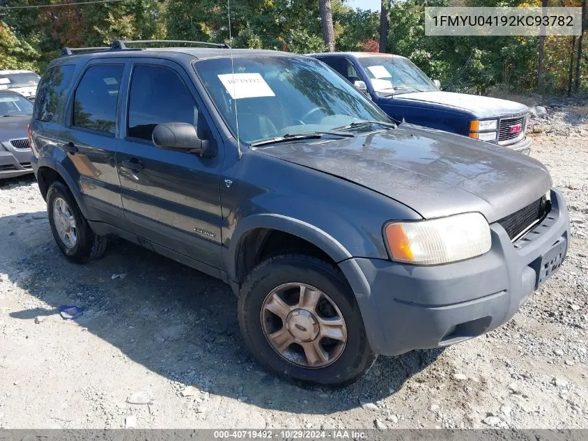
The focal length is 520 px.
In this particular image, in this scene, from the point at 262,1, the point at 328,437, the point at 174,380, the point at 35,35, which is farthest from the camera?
the point at 35,35

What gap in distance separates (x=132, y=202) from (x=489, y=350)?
2768 millimetres

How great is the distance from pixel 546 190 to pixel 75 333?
11.2 ft

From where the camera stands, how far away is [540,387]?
301cm

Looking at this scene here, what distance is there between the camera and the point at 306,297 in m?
2.89

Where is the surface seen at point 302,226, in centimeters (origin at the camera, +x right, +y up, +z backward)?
(4, -3, -274)

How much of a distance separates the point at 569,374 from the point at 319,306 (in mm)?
1593

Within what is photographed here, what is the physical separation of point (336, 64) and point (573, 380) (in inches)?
262

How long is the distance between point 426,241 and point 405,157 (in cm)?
80

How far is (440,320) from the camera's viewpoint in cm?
251

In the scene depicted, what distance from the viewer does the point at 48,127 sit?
4897 mm

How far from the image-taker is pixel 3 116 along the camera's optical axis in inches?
377

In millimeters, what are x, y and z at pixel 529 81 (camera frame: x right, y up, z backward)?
(7803, 4610, -17177)

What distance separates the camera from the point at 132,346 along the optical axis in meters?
3.63

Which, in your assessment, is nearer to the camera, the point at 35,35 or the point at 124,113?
the point at 124,113

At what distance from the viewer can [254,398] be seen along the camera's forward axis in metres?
3.02

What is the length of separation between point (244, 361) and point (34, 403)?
49.8 inches

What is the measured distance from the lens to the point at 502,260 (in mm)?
2618

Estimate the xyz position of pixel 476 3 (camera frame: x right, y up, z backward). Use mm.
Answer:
(6264, 7450, -17848)

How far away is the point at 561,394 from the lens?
2940 mm

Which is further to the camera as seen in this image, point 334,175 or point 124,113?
point 124,113

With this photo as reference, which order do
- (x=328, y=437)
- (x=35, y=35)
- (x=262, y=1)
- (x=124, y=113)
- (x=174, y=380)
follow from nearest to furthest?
(x=328, y=437), (x=174, y=380), (x=124, y=113), (x=262, y=1), (x=35, y=35)

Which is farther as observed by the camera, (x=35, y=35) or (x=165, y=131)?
(x=35, y=35)
